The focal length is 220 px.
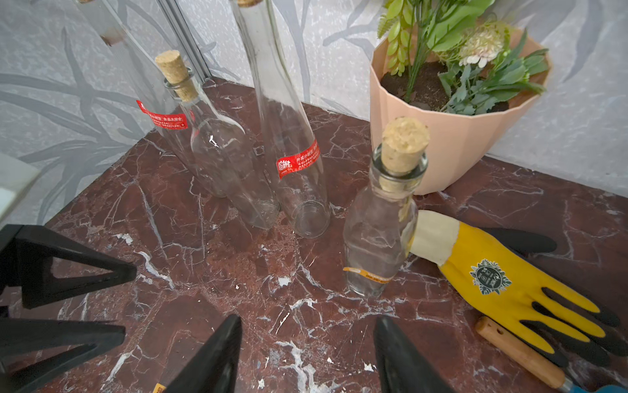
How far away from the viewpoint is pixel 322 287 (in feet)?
1.124

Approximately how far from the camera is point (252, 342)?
32.0 cm

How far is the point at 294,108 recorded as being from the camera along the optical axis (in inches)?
8.00

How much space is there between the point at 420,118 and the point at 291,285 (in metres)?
0.281

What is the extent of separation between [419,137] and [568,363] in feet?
1.130

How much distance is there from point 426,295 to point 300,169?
25.1 cm

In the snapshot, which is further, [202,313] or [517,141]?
[517,141]

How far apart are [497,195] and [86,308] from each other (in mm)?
728

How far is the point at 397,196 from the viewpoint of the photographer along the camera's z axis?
5.32 inches

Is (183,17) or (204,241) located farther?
(183,17)

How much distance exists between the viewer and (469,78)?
0.264 m

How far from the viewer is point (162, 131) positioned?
327 millimetres

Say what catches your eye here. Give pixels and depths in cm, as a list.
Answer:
- bottle [376, 231]: 16.8 cm
- flowerpot [452, 142]: 25.9 cm

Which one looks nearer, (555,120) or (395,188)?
(395,188)

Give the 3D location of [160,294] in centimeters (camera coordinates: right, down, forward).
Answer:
(-24.9, 15.2, 37.5)

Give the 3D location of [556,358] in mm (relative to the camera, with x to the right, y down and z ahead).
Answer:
(284, 169, 250)

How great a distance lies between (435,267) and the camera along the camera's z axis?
0.333 m

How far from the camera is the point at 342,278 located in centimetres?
34.4
